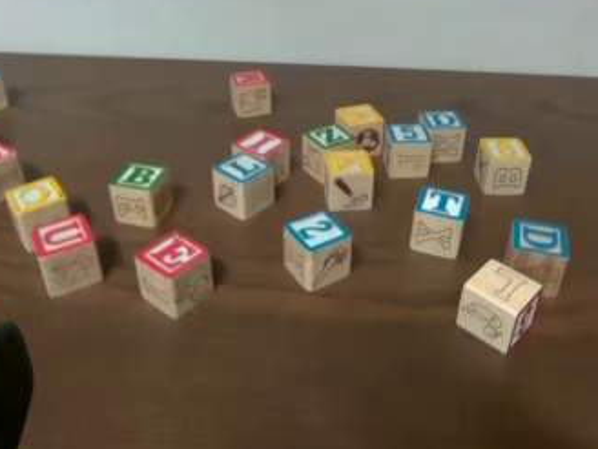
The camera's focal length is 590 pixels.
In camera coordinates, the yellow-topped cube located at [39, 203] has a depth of 355 millimeters.
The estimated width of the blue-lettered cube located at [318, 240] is 37 millimeters.
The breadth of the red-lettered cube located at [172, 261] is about 45 millimeters.
